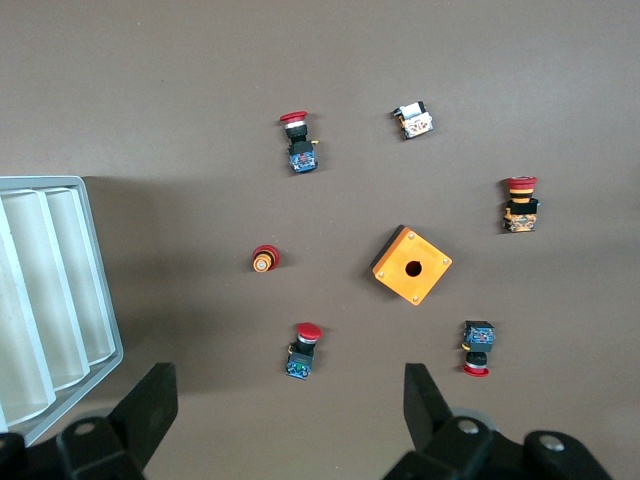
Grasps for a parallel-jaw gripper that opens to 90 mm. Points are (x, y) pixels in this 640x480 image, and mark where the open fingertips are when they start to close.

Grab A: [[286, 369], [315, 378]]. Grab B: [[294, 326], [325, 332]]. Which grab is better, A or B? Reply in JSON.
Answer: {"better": "B", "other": "slips"}

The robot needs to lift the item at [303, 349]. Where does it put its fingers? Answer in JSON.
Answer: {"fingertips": [[283, 341], [320, 352]]}

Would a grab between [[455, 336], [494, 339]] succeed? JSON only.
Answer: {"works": true}

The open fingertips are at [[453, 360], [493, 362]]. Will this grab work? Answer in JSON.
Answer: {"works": true}

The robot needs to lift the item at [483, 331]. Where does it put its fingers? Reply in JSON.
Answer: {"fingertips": [[451, 357], [500, 335]]}

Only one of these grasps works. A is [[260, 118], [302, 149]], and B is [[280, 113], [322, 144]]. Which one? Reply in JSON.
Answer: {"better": "B", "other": "finger_hits_object"}

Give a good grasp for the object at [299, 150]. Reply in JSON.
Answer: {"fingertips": [[281, 147], [319, 138]]}

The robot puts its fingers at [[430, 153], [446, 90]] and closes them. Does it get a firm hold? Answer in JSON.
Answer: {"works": false, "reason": "slips"}

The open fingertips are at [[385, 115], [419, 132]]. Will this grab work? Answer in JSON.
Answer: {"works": false, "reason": "finger_hits_object"}

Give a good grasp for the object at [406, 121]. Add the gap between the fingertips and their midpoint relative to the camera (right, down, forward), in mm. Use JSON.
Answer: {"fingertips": [[392, 127], [432, 112]], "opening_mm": 57, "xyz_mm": [122, -169, 527]}

